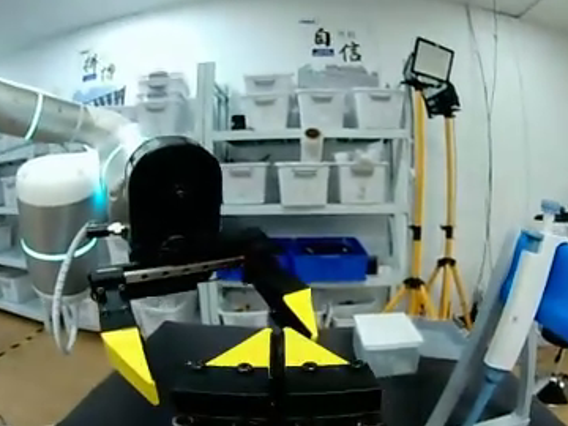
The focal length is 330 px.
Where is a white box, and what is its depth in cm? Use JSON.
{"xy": [302, 180], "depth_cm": 173.4}
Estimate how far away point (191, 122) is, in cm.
218.4
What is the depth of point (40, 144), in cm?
207.5
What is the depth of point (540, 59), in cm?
207.1
